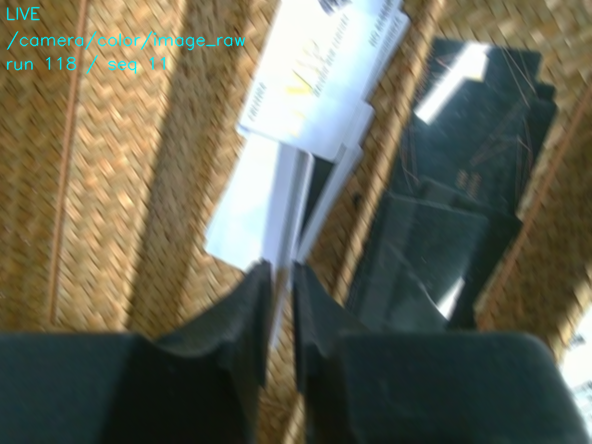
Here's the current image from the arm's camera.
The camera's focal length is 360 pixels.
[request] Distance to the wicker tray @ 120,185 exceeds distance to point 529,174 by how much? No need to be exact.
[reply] 37 mm
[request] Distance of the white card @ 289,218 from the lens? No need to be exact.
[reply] 183 mm
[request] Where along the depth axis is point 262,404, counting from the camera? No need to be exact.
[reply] 221 mm
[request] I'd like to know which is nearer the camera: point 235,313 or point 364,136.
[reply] Point 235,313
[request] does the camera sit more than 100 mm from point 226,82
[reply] Yes
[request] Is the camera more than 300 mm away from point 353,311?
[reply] No
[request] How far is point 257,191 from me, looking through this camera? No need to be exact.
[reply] 192 mm
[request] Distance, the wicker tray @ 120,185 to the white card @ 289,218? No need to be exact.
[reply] 102 mm
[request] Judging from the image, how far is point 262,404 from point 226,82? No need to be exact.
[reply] 187 mm
